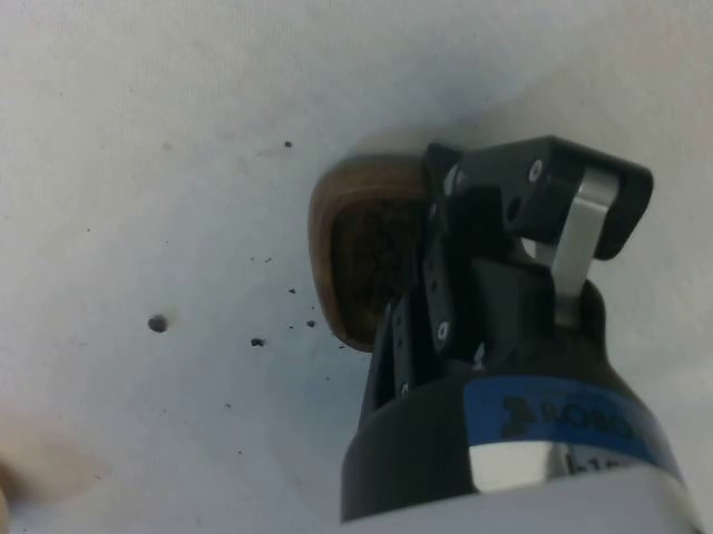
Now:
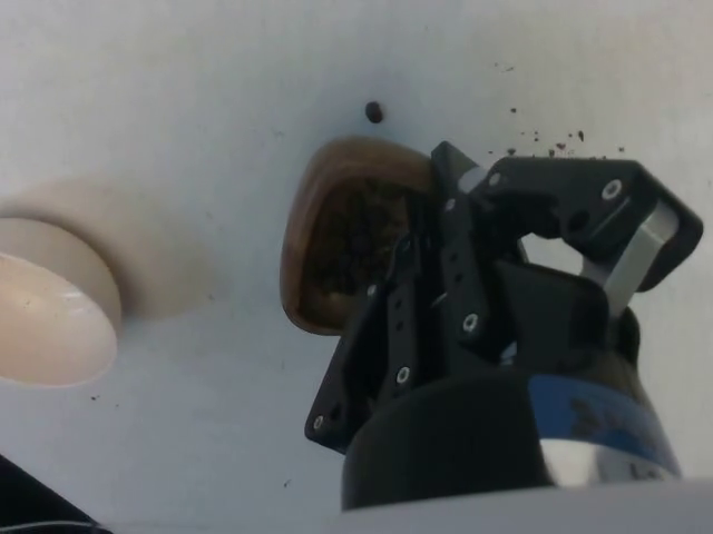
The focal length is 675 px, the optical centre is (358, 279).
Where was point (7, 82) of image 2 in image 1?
out of view
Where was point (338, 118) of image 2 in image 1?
[129, 325]
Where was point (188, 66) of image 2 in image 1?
out of view
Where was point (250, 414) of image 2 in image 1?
out of view
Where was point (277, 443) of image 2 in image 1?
out of view
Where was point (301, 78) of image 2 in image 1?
[75, 301]
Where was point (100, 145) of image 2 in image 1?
out of view
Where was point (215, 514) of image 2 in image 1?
out of view
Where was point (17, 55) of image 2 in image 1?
out of view
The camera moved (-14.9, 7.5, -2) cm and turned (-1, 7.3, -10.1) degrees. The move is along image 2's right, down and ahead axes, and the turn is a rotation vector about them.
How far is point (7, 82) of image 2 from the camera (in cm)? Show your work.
Same point in image 1: out of view, so can't triangulate
Estimated depth ≈ 34.3 cm
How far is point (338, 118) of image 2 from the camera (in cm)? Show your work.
Same point in image 1: (129, 325)
Lens distortion: small
With the camera's turn undone = (129, 325) rotated by (1, -7.3, 10.1) degrees = (25, 265)
Parallax in x = 25 − 338 = -313 px
Pixels from centre = 25 − 358 = -333 px
Depth = (focal length × move right − pixels from centre × move ahead) ÷ parallax = (675 × (-14.9) − (-333) × (-2)) ÷ (-313) = (-10057.5 − 666) ÷ (-313) = -10723.5 ÷ (-313) = 34.3 cm
